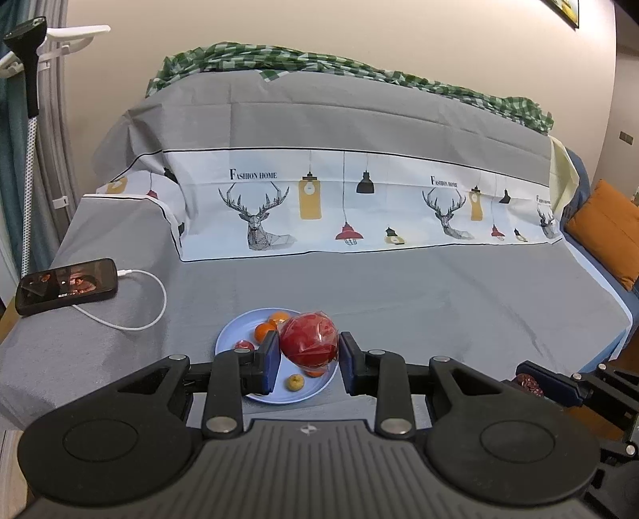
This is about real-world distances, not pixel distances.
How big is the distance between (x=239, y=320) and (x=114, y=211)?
1.050 feet

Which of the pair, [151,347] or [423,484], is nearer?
[423,484]

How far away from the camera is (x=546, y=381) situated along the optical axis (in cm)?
14.0

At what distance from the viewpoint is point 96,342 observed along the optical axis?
0.890ft

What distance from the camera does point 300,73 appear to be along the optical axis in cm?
69.2

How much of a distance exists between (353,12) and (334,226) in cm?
71.9

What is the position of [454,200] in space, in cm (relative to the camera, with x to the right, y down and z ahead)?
(48.5, -22.2, 90.3)

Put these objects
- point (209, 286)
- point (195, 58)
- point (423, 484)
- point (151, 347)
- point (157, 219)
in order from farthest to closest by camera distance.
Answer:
point (195, 58) > point (209, 286) > point (157, 219) > point (151, 347) > point (423, 484)

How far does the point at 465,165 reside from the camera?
87.0 centimetres

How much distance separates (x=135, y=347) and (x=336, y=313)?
1.221 ft

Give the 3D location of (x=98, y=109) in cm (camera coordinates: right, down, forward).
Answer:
(-69.7, -51.1, 68.4)

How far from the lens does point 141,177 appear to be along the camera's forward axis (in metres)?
0.621

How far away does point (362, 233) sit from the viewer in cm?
81.7

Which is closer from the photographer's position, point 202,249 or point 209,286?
point 209,286

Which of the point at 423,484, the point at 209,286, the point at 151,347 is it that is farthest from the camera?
the point at 209,286

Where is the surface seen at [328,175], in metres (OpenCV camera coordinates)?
(0.048, -0.249, 0.792)

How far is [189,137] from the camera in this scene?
0.655 metres

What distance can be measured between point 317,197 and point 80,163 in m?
0.847

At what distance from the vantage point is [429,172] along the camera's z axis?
854 millimetres

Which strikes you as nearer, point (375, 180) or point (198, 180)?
point (198, 180)

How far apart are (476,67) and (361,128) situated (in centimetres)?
63.0

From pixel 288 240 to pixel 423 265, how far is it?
1.181 ft

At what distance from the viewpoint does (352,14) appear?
69.0 cm
